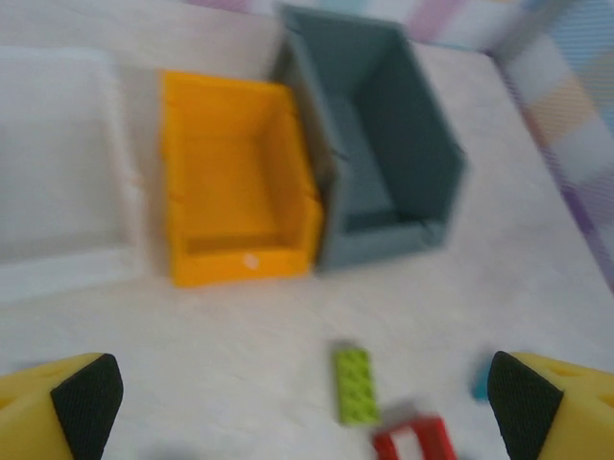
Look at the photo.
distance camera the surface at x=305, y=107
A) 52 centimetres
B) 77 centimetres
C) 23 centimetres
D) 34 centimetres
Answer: D
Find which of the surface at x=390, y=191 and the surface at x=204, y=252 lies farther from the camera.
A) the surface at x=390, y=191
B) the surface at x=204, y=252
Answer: A
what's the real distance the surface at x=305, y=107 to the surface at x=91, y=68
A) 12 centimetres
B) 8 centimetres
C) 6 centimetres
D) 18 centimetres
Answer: D
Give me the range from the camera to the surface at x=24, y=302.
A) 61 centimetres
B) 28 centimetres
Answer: B
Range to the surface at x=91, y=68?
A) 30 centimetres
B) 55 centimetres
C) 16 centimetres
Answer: A
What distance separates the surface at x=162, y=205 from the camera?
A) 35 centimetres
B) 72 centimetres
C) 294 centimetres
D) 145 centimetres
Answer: A
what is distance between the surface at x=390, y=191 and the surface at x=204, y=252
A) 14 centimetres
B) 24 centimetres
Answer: B
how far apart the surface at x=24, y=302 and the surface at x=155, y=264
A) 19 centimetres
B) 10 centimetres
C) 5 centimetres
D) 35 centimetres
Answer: B
